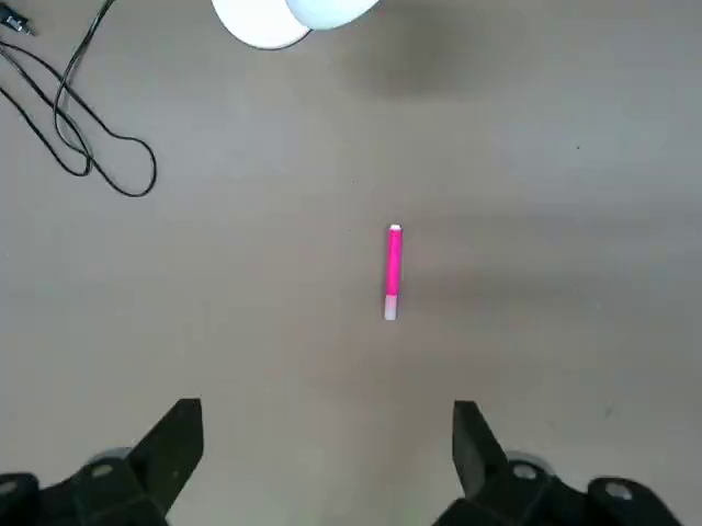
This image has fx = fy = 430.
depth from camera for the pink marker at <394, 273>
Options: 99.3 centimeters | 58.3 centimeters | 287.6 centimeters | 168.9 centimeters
58.3 centimeters
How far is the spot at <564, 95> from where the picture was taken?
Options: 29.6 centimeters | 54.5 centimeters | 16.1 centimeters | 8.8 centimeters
54.5 centimeters
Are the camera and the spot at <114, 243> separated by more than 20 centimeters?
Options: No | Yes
Yes
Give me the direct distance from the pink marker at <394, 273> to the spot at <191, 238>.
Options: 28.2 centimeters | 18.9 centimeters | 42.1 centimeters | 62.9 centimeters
28.2 centimeters
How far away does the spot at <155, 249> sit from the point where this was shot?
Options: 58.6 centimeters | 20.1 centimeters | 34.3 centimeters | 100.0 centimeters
58.6 centimeters
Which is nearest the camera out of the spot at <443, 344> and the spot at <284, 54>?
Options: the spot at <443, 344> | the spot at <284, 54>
the spot at <284, 54>
